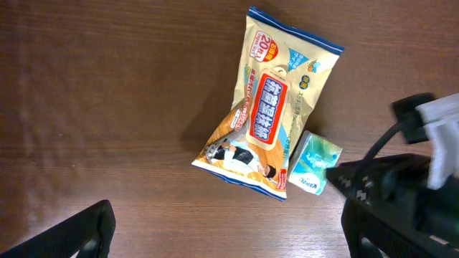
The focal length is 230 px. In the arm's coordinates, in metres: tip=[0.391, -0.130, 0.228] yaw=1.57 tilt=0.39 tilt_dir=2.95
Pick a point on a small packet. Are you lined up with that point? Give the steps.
Small packet: pixel (316, 156)
Going straight down, the gripper lands at: (217, 145)
Gap right in the picture ≈ 0.136 m
Gap up in the picture ≈ -0.019 m
Picture right, in the arm's axes = (cos(yaw), sin(yaw)) = (cos(1.57), sin(1.57)) = (0.001, 1.000)
Picture up, in the arm's axes = (-sin(yaw), cos(yaw)) = (-1.000, 0.001)
Move = gap right × picture right + gap up × picture up = 0.136 × (0.001, 1.000) + (-0.019) × (-1.000, 0.001) = (0.019, 0.136) m
Target = tip + move = (0.391, -0.130) + (0.019, 0.136) = (0.410, 0.006) m
Length of the move = √(0.019² + 0.136²) = 0.137 m
Lined up (within 0.02 m)? 0.137 ≥ 0.02, so no
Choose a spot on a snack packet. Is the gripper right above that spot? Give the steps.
Snack packet: pixel (289, 58)
Going straight down, the gripper lands at: (217, 145)
Gap right in the picture ≈ 0.093 m
Gap up in the picture ≈ 0.112 m
Picture right, in the arm's axes = (cos(yaw), sin(yaw)) = (cos(1.57), sin(1.57)) = (0.001, 1.000)
Picture up, in the arm's axes = (-sin(yaw), cos(yaw)) = (-1.000, 0.001)
Move = gap right × picture right + gap up × picture up = 0.093 × (0.001, 1.000) + 0.112 × (-1.000, 0.001) = (-0.112, 0.093) m
Target = tip + move = (0.391, -0.130) + (-0.112, 0.093) = (0.279, -0.037) m
Length of the move = √((-0.112)² + 0.093²) = 0.146 m
Lined up (within 0.02 m)? 0.146 ≥ 0.02, so no
